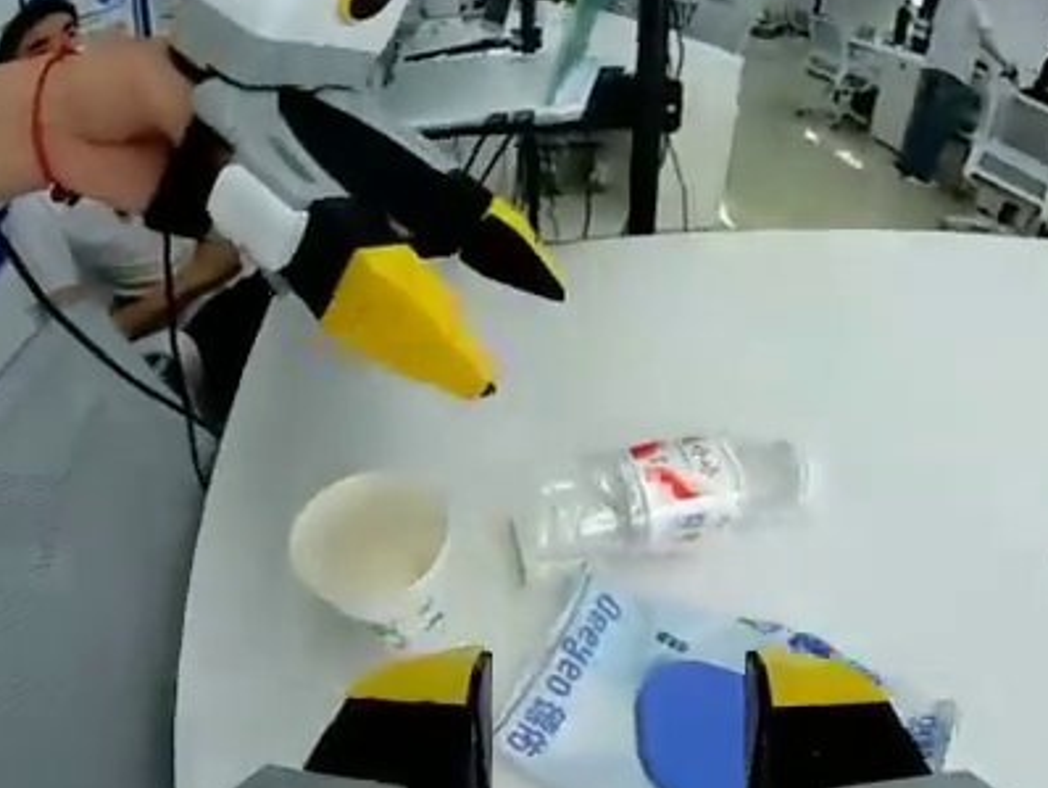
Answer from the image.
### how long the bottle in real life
~0.167 m

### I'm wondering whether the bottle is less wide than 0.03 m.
No

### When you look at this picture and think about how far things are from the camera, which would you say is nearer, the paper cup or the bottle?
The paper cup

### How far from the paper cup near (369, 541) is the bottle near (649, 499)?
~0.131 m

